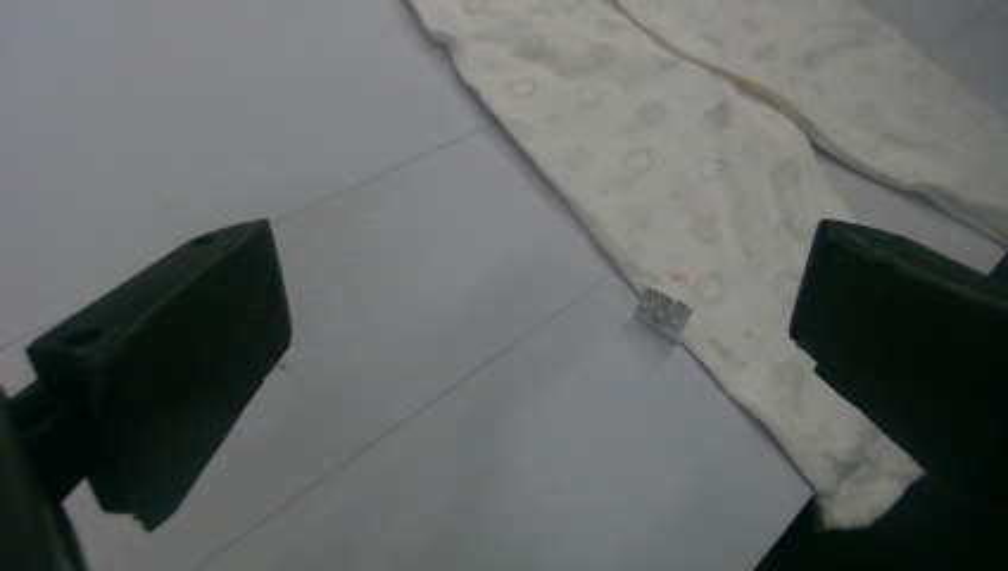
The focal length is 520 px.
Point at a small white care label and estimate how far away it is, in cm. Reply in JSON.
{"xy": [662, 312], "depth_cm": 19.4}
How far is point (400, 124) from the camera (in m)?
0.234
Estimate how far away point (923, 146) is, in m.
0.281
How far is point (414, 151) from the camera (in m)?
0.228
